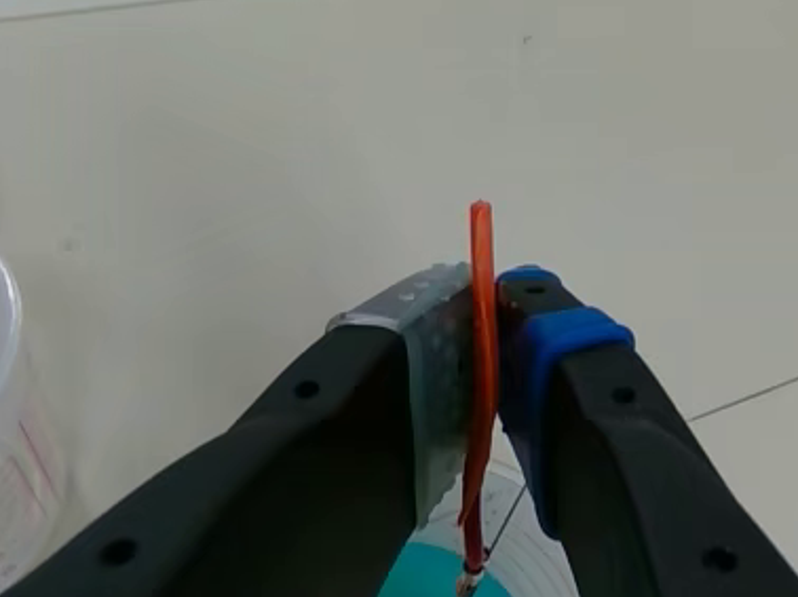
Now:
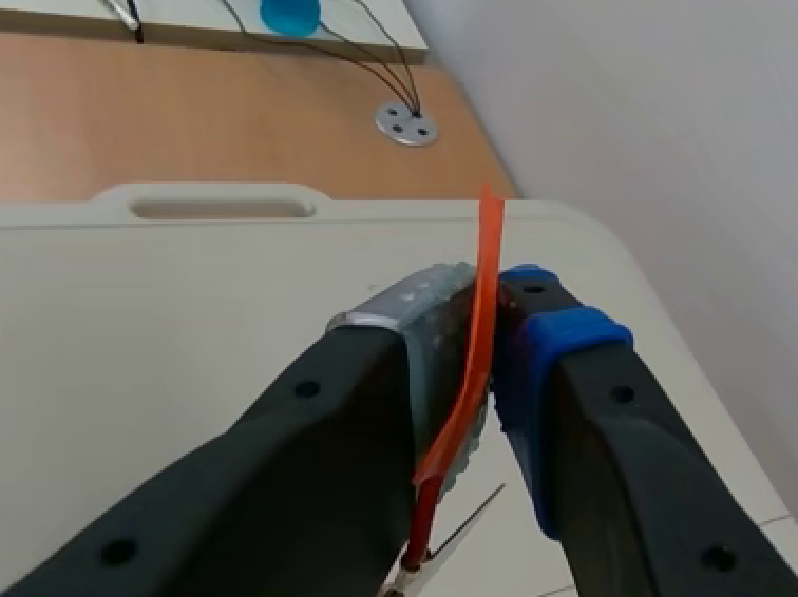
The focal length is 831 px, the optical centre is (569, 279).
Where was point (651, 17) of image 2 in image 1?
out of view
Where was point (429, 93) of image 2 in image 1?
out of view
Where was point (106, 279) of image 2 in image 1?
[215, 57]
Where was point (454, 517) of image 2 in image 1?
[660, 297]
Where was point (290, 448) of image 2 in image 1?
on the gripper
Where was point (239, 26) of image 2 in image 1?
out of view
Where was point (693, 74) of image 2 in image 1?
out of view
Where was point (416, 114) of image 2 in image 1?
out of view
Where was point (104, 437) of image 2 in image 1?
[243, 235]
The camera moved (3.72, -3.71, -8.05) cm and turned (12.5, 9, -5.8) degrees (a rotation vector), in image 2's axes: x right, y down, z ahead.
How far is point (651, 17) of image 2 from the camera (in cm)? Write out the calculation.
Match in image 1: out of view, so can't triangulate
Depth by eye: about 75.8 cm
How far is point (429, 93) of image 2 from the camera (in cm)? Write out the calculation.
Match in image 1: out of view, so can't triangulate
Depth by eye: about 101.4 cm
